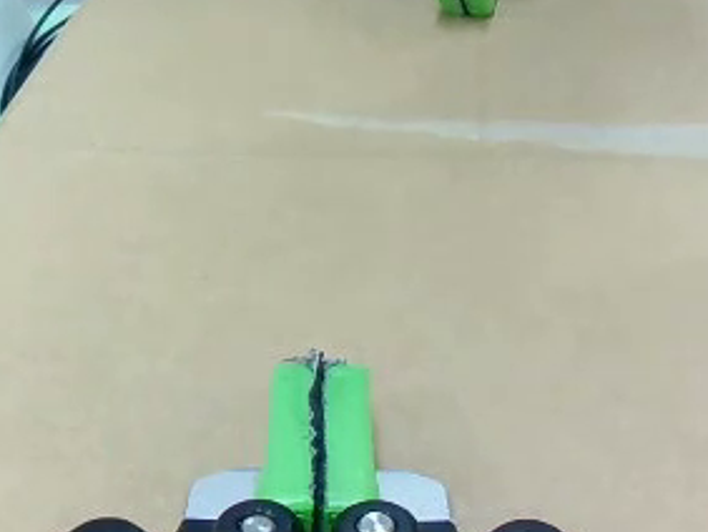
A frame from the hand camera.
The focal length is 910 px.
In camera coordinates, point <177, 272> has a depth of 20 centimeters.
The z-distance from the camera to point <505, 372> is 18 centimeters.
The distance from the camera to point <418, 430> is 17 centimeters.
The vector from point <551, 415> to point <232, 219> has a length of 9 centimeters.
Point <646, 397> lies at roughly 17 centimeters from the camera.
The distance from the camera to point <340, 156> comes out to 23 centimeters.
The distance from the camera to point <232, 219> is 22 centimeters.
